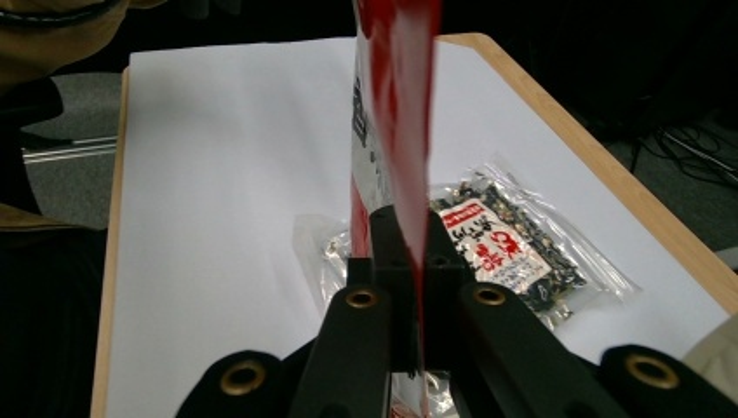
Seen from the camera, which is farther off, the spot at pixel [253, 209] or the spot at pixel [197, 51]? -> the spot at pixel [197, 51]
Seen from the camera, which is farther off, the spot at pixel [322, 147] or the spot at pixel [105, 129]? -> the spot at pixel [105, 129]
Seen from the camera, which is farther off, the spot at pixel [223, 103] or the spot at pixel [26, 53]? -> the spot at pixel [223, 103]
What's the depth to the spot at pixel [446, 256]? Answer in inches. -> 3.2 inches
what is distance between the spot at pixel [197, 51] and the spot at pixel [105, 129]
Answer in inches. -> 42.9 inches
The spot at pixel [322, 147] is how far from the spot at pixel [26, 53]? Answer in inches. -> 11.7 inches
